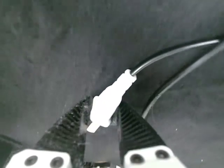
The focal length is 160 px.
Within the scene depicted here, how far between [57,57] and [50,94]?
0.040 metres

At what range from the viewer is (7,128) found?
0.175m

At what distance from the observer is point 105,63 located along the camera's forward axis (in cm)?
9.9

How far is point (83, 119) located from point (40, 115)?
68 millimetres

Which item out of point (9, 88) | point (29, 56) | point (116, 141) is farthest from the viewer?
point (116, 141)

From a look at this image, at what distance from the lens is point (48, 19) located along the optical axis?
0.083m

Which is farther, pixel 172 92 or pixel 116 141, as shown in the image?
pixel 116 141

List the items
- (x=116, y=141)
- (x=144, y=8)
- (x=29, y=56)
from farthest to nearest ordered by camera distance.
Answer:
(x=116, y=141)
(x=29, y=56)
(x=144, y=8)

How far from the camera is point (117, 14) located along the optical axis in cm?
7.8

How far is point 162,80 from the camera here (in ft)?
0.342

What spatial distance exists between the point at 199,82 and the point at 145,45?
4.4 cm

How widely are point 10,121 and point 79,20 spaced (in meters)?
0.138

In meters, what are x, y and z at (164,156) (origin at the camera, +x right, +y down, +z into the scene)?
(0.026, 0.036, 0.077)

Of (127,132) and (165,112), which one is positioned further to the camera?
(165,112)

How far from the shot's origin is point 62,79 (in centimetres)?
11.3

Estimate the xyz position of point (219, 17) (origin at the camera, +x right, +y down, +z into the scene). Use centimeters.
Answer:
(5.1, -3.0, 7.4)

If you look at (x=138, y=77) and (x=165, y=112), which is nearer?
(x=138, y=77)

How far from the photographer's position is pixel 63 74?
0.359 feet

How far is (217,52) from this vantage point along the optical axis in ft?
0.282

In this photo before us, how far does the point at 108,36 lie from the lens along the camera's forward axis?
0.086 m

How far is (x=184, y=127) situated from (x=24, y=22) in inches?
5.54

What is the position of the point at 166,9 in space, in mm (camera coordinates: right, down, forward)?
(26, -33, 74)

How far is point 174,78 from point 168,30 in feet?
0.110
